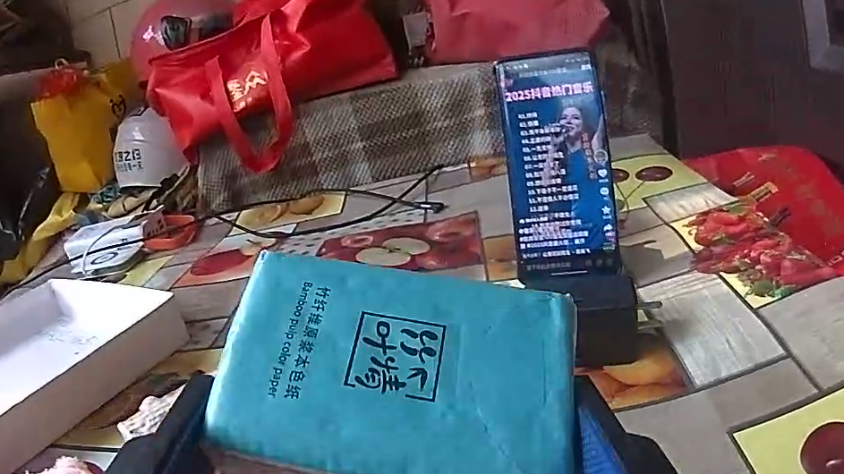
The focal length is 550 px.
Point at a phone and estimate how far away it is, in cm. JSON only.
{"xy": [563, 164], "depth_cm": 36.2}
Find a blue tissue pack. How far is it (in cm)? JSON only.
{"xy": [397, 392], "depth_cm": 10.1}
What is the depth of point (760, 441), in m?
0.193
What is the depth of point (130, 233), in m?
0.687
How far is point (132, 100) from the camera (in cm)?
107.0
